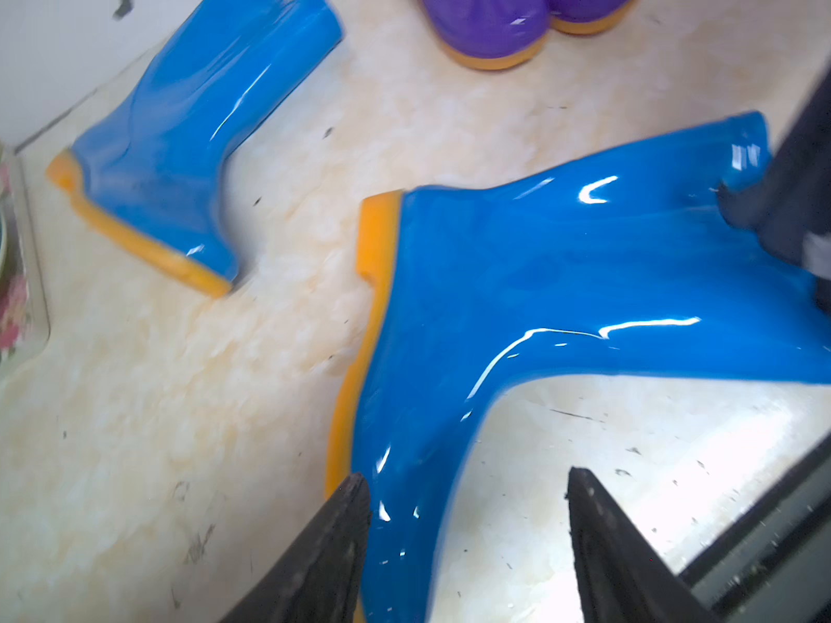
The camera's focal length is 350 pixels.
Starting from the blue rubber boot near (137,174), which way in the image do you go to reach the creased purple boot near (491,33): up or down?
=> Up
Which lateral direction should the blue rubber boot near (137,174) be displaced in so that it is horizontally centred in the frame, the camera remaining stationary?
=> Right
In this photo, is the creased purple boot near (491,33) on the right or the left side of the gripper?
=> Right
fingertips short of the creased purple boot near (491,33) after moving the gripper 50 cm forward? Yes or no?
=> No
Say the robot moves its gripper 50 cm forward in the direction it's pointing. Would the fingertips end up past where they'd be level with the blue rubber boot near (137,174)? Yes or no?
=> Yes
